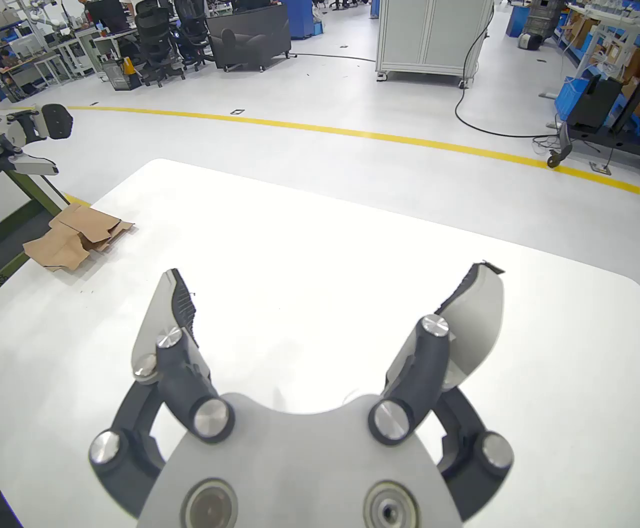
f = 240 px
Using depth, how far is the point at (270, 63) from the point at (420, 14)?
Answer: It comes to 197.6 centimeters.
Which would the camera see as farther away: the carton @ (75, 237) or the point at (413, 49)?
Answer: My answer is the point at (413, 49).
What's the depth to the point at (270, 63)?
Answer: Its depth is about 316.9 centimeters.
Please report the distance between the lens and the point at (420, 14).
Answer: 200.4 centimeters.
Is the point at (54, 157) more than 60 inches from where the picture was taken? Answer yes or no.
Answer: Yes
